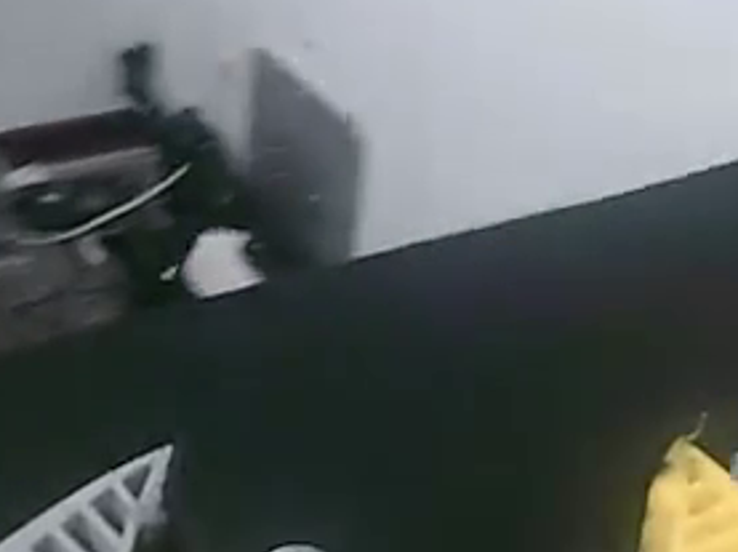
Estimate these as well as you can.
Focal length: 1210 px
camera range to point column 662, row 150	95.1cm.
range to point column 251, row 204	166.1cm.
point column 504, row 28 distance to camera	107.0cm.
